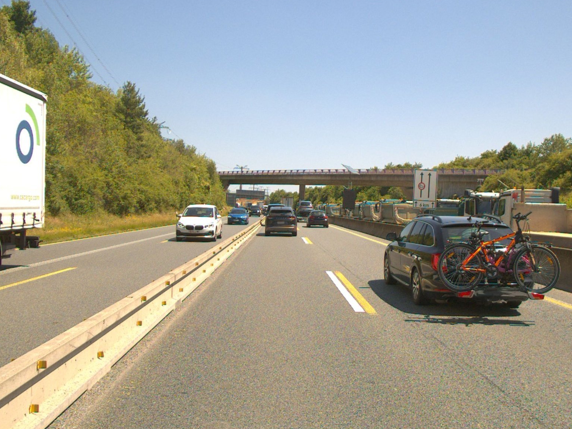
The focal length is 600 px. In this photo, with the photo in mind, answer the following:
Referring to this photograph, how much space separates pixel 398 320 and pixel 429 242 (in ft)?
3.91

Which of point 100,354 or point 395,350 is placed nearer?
point 100,354

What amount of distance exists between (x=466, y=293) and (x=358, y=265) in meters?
8.64

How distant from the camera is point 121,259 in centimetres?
1727

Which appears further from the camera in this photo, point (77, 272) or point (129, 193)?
point (129, 193)

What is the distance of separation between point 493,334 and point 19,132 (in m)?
10.8

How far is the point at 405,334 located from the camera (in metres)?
7.38

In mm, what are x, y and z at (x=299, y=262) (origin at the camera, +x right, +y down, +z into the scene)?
(384, 1297, 17133)

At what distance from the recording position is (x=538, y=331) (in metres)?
7.66

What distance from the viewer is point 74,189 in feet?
122

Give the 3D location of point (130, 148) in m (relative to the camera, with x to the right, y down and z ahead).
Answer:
(-15.18, -6.13, 58.68)

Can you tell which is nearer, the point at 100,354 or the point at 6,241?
the point at 100,354

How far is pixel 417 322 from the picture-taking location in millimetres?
8143

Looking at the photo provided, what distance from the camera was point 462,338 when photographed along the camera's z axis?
7233mm

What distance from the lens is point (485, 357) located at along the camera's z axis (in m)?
6.30

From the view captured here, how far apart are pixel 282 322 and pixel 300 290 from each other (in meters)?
3.28

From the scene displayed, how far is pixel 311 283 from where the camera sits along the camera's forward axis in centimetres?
1238

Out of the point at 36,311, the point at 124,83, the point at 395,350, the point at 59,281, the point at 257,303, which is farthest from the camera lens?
the point at 124,83

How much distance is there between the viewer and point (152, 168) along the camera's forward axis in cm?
6752

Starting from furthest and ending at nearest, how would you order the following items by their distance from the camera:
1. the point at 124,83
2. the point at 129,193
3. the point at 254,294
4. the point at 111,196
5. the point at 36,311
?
the point at 124,83, the point at 129,193, the point at 111,196, the point at 254,294, the point at 36,311

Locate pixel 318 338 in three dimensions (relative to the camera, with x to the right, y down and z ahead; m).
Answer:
(0.39, 1.41, 7.16)

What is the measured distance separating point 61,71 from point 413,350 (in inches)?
1843

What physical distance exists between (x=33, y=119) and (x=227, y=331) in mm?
9134
